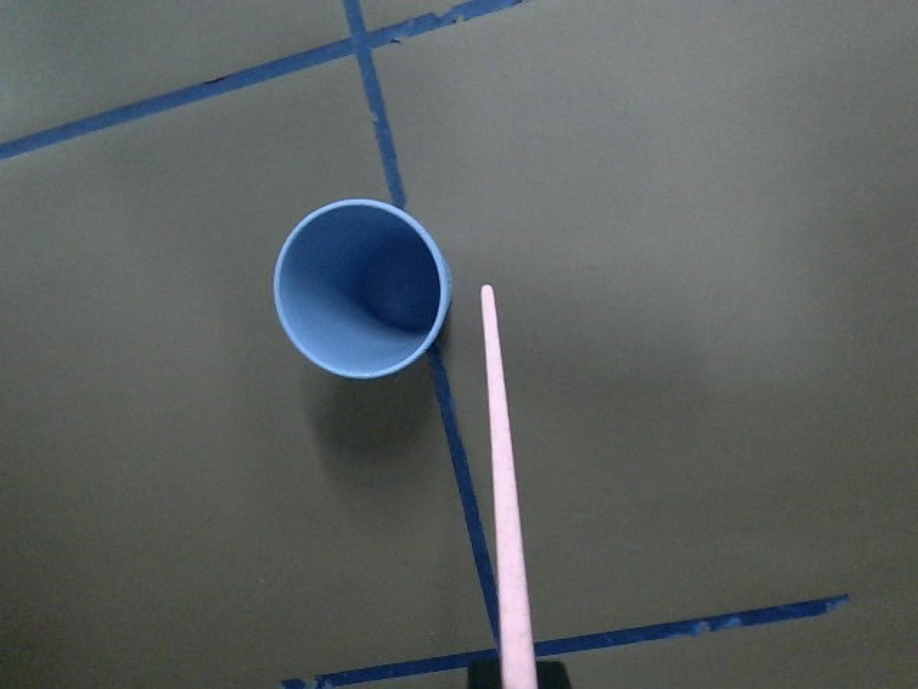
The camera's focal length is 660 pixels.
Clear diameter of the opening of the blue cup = 0.077 meters
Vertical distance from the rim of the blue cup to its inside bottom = 0.106 meters
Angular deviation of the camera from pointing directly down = 10 deg
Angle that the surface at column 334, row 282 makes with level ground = 82 deg
